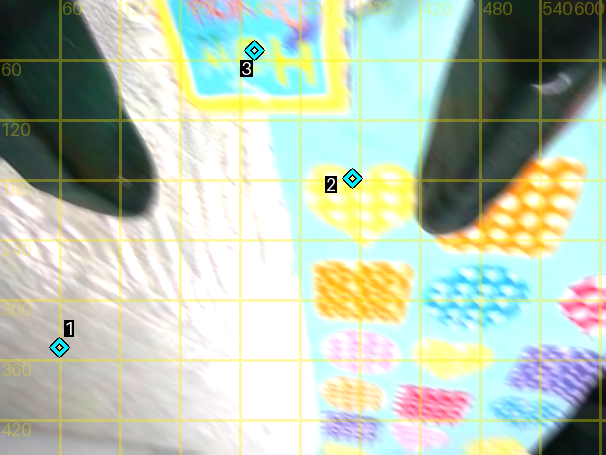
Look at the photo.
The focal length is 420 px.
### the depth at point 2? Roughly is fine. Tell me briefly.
Point 2 sits 45 centimetres from the camera.

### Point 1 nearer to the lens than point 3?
no

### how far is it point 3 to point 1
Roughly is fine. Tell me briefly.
Measured in 3D, the distance from point 3 to point 1 is 80 centimetres.

